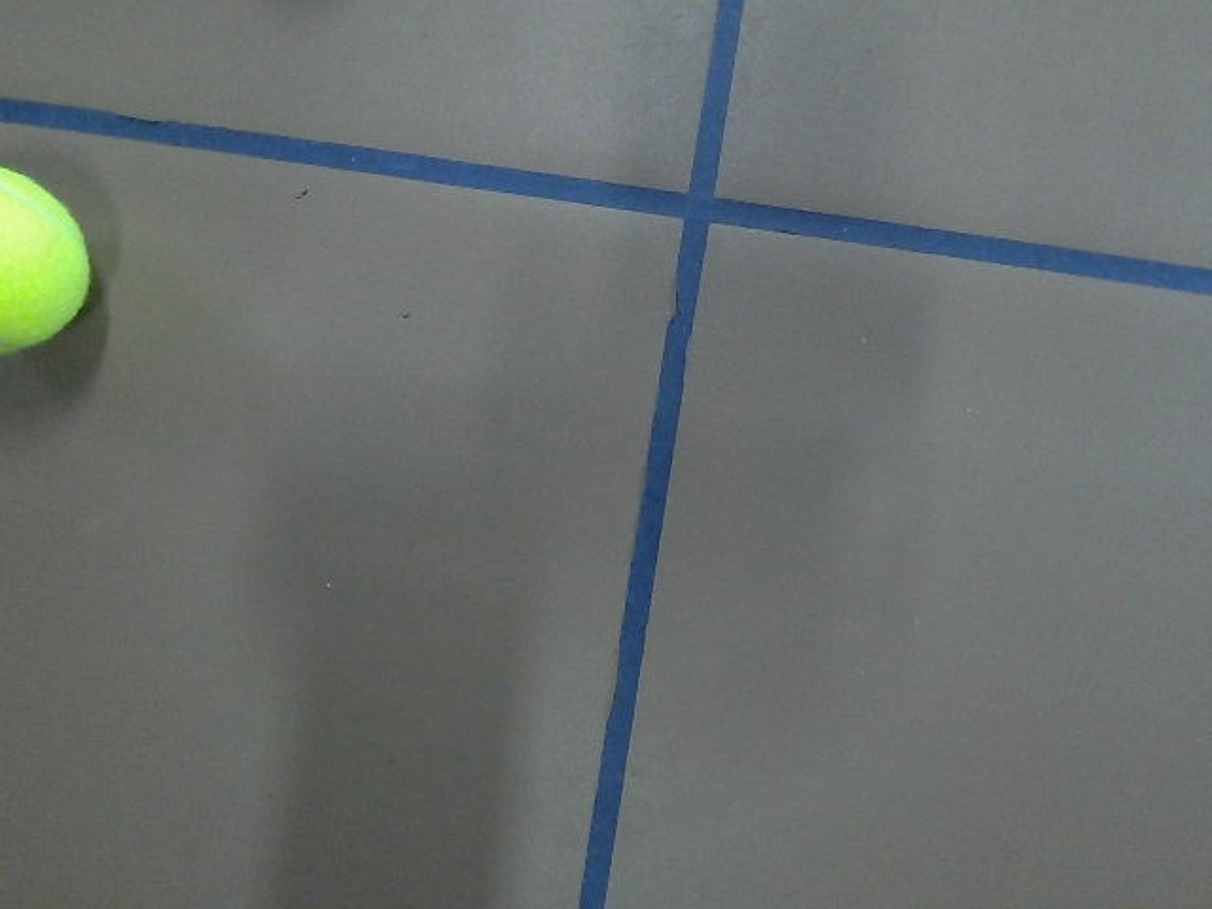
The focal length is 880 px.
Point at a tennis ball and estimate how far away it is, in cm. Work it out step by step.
Location: (44, 256)
Edge pixels: (44, 190), (44, 339)
Size in pixels = 339 - 190 = 149 px
Actual size: about 5.4 cm
Depth = focal length * actual size / size in pixels = 880 * 5.4 / 149 = 31.9 cm
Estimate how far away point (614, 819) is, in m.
0.34
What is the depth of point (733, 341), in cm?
34.8
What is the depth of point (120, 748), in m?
0.35
